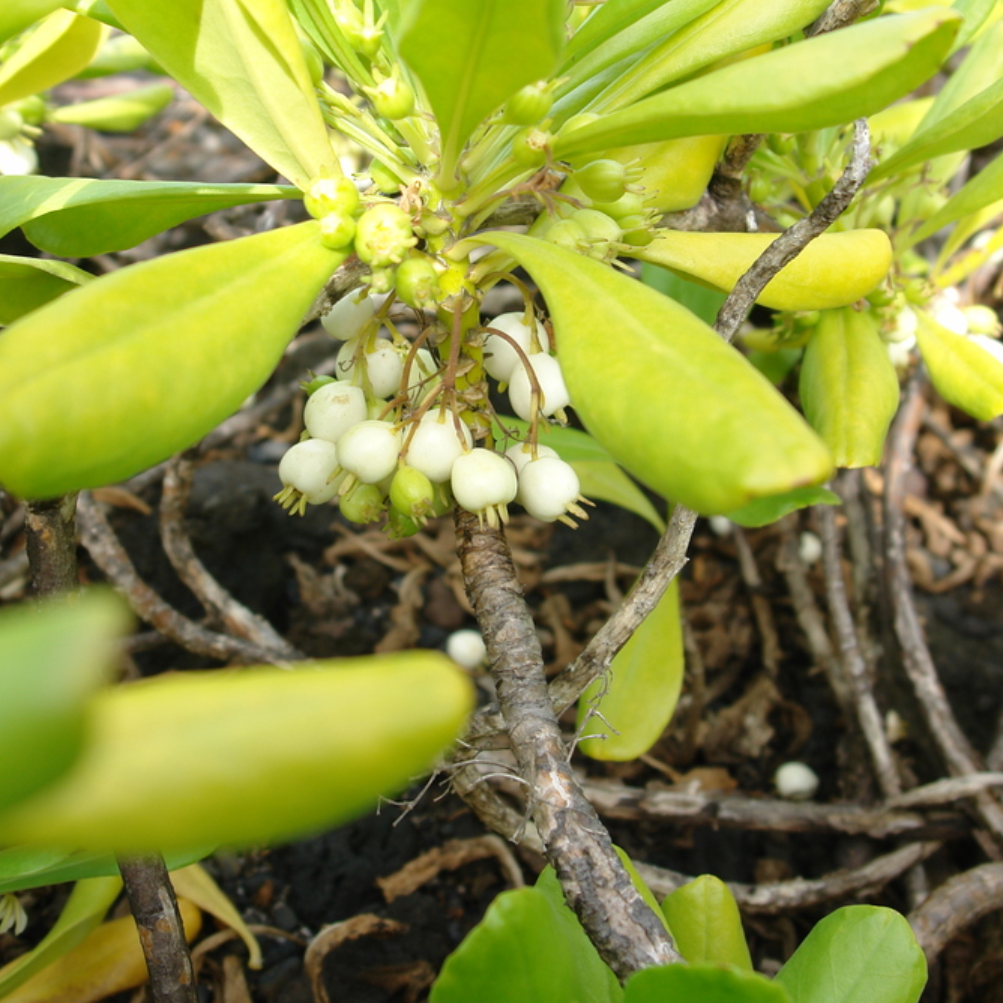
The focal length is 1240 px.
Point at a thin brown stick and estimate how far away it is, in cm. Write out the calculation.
Position in the image: (551, 766)
Edge pixels: (461, 509), (634, 972)
Size in pixels = sqrt((634 - 461)**2 + (972 - 509)**2) = 494 px
True size ~ 10.3 cm
Distance from the camera = focal length * true size / size in pixels = 1240 * 10.3 / 494 = 25.9 cm
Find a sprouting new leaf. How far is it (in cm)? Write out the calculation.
Position in the image: (787, 87)
Edge pixels: (556, 147), (952, 39)
Size in pixels = sqrt((952 - 556)**2 + (147 - 39)**2) = 410 px
True size ~ 7.4 cm
Distance from the camera = focal length * true size / size in pixels = 1240 * 7.4 / 410 = 22.4 cm
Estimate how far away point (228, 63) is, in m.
0.282
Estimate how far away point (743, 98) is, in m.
0.228
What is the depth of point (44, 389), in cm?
19.1
